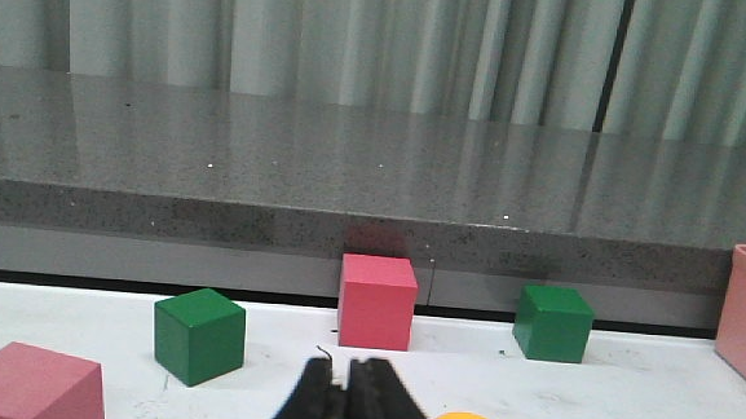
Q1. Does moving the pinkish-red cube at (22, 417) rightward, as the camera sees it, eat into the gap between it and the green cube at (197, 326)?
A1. yes

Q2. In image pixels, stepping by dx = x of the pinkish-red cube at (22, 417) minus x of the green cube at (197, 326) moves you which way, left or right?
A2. left

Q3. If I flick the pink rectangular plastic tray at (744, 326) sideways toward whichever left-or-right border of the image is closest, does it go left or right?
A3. right

